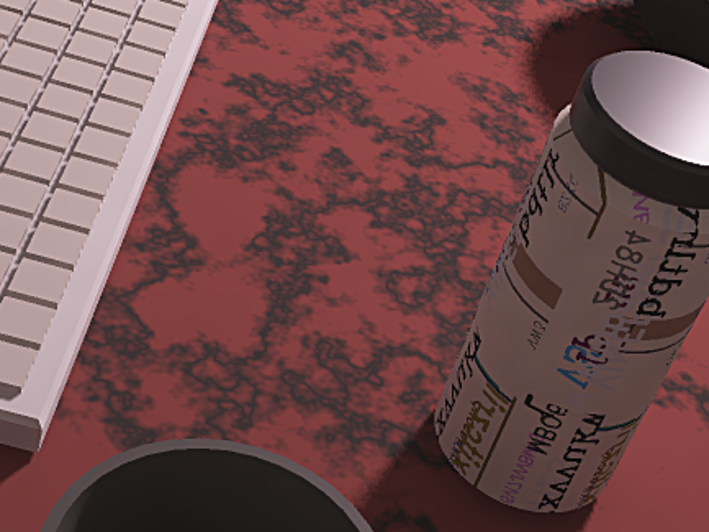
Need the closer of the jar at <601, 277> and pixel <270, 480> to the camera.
Pixel <270, 480>
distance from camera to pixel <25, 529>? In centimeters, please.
43.5 centimeters
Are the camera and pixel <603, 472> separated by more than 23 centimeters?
Yes
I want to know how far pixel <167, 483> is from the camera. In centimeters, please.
35.5 centimeters
